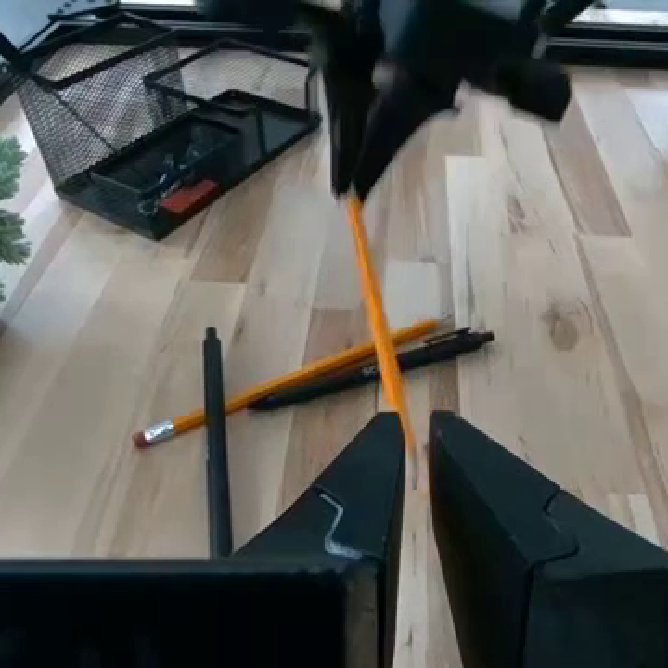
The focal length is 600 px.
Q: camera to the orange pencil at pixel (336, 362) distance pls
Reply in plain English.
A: 33.3 centimetres from the camera.
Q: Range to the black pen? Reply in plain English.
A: 34.4 centimetres from the camera.
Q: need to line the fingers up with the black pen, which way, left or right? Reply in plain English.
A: Right, that's it.
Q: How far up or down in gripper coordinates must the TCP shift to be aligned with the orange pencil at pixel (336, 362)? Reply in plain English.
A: Go 7.1 centimetres down.
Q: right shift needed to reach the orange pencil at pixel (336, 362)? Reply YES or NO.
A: NO
